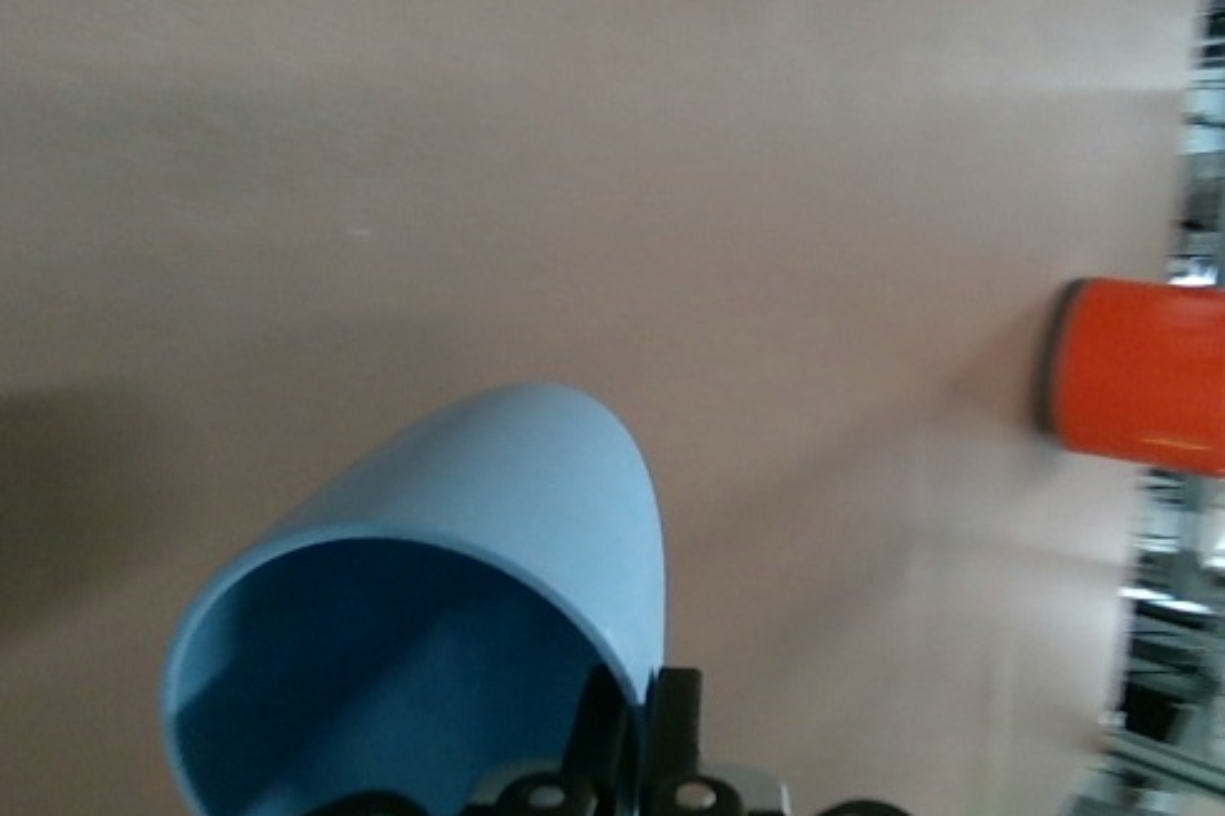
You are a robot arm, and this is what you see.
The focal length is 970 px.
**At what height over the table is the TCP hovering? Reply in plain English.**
I'd estimate 20.5 cm.

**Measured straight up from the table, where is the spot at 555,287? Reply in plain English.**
Its height is 0.0 cm.

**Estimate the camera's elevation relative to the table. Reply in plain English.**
It's 30.1 cm up.

